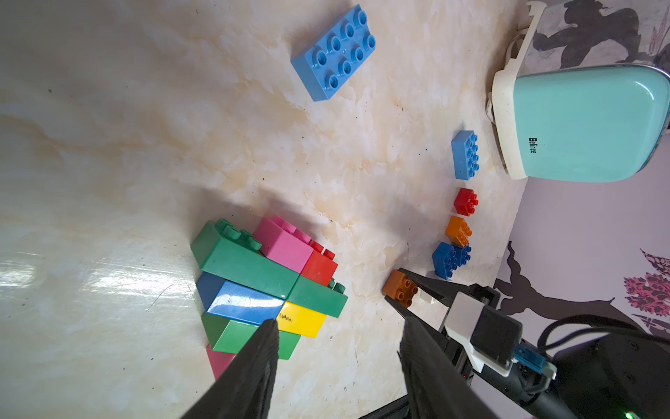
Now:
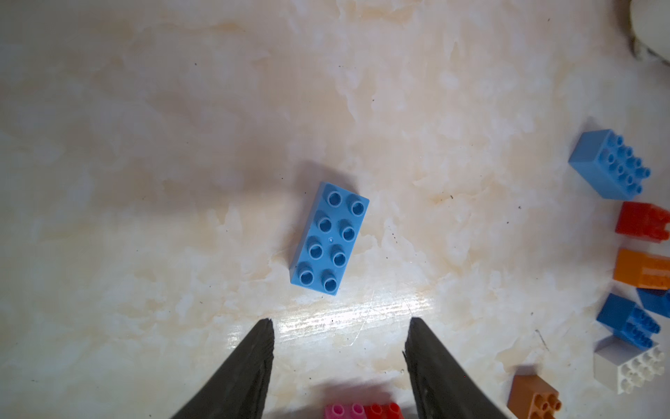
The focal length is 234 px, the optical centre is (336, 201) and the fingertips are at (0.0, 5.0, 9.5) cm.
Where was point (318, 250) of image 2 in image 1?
[323, 59]
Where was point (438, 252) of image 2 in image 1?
[383, 142]
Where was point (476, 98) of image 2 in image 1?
[433, 58]
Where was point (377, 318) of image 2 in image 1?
[332, 162]
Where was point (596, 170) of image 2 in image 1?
[463, 150]
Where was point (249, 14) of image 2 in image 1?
out of view
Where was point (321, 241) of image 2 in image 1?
[327, 55]
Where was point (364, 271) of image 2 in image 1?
[339, 115]
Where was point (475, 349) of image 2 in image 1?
[376, 235]
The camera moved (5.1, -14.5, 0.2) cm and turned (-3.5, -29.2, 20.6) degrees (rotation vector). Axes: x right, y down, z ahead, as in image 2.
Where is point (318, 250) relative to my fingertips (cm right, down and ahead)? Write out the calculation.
In image 1: (323, 59)
Lens distortion: small
With the camera's turn undone = (323, 59) rotated by (3.5, 29.2, -20.6) degrees = (389, 24)
Disparity in y = 24 − 250 = -226 px
Pixels from centre = 24 − 201 = -177 px
Depth = (focal length × move down − pixels from centre × move ahead) / disparity = (234 × (-14.5) − (-177) × 0.2) / (-226) = (-3393 − (-35.4)) / (-226) = -3357.6 / (-226) = 14.9 cm
Right of the camera ≈ -1.2 cm
Down from the camera ≈ 2.9 cm
From the fingertips = (right, down, depth) − fingertips = (-1.2, 2.9, 14.9) − (0.0, 5.0, 9.5) = (-1.2, -2.1, 5.4) cm
Would the fingertips close on that exact spot? no
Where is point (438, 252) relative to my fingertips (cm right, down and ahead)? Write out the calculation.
In image 1: (383, 142)
Lens distortion: small
With the camera's turn undone = (383, 142) rotated by (3.5, 29.2, -20.6) degrees = (498, 68)
Disparity in y = 68 − 252 = -184 px
Pixels from centre = 68 − 201 = -133 px
Depth = (focal length × move down − pixels from centre × move ahead) / disparity = (234 × (-14.5) − (-133) × 0.2) / (-184) = (-3393 − (-26.6)) / (-184) = -3366.4 / (-184) = 18.3 cm
Right of the camera ≈ 7.9 cm
Down from the camera ≈ 3.8 cm
From the fingertips = (right, down, depth) − fingertips = (7.9, 3.8, 18.3) − (0.0, 5.0, 9.5) = (7.9, -1.2, 8.8) cm
Would the fingertips close on that exact spot? no
